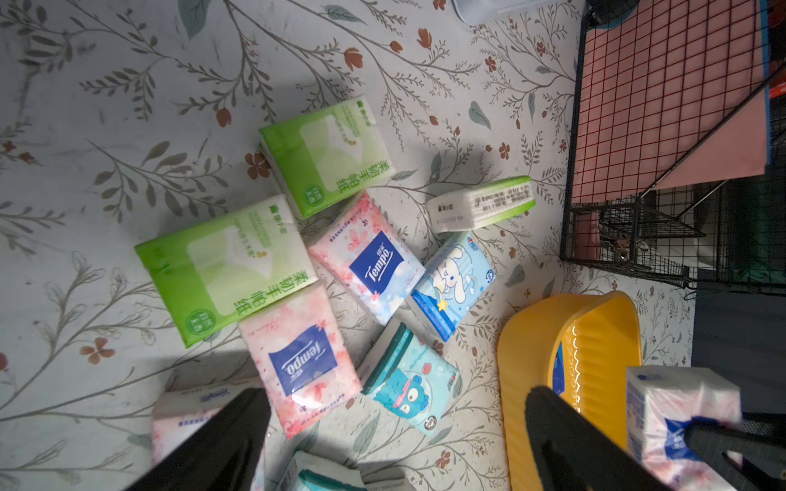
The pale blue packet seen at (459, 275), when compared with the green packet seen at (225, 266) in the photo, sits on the right.
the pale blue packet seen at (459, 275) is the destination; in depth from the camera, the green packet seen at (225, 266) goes farther
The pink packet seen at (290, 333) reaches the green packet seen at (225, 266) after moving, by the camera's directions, 1.1 inches left, 1.5 inches up and 0.6 inches back.
